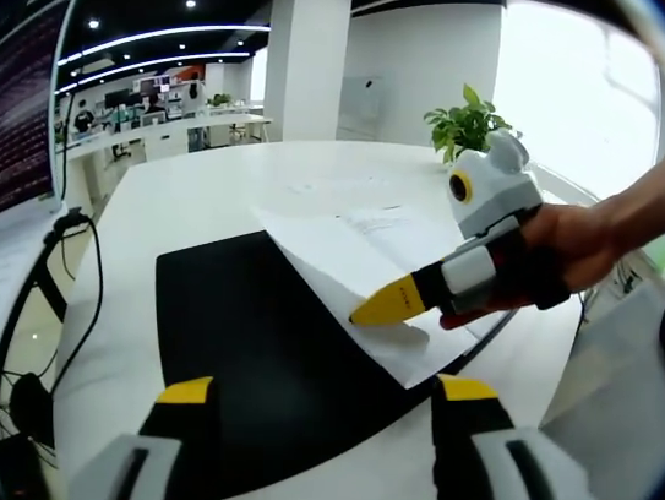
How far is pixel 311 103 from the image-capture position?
8.615ft

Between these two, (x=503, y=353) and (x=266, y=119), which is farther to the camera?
(x=266, y=119)

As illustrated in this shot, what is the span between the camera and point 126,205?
1.477 ft

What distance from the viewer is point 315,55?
2.276m

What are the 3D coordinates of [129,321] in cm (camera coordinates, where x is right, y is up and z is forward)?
(-22.4, -7.6, 21.1)

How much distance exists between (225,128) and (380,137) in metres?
3.000

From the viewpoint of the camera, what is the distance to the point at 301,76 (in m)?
2.364

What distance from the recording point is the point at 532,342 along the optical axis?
24.6 cm

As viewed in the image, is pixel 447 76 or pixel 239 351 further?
pixel 447 76

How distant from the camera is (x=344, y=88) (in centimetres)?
320.7

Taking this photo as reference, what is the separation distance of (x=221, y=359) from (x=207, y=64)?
26.347ft

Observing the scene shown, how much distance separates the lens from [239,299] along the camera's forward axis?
0.267 m

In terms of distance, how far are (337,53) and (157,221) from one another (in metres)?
3.013

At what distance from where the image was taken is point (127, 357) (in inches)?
6.92

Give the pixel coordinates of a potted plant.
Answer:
(465,121)

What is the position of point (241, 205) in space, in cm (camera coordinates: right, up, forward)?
(-17.3, 8.7, 46.9)

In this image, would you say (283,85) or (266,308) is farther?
(283,85)

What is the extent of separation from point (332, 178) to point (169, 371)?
583 millimetres

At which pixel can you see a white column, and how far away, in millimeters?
[304, 61], 2264 millimeters
